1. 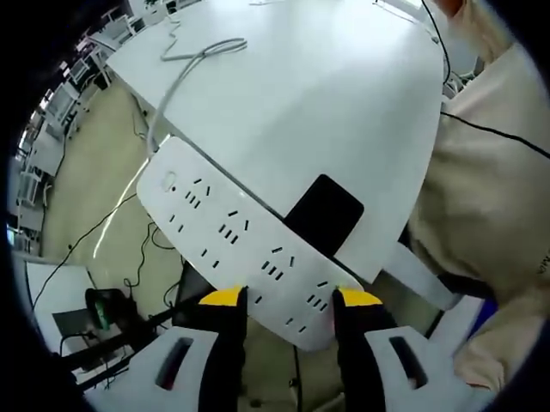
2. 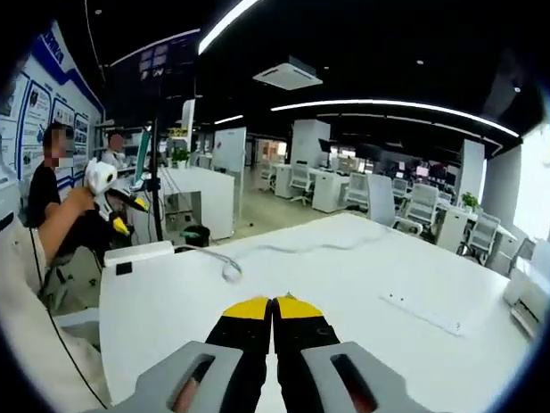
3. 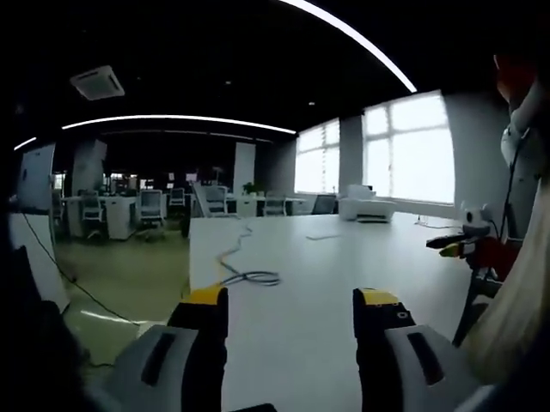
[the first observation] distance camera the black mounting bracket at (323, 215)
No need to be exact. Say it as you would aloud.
one hundred forty-six millimetres
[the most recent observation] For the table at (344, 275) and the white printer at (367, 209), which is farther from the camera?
the white printer
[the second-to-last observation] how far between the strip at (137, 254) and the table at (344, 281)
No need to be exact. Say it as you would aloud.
five hundred sixty-four millimetres
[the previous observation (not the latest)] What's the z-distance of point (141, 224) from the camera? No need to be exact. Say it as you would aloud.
one thousand four hundred eighty-three millimetres
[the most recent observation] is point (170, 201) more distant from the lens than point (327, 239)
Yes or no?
yes
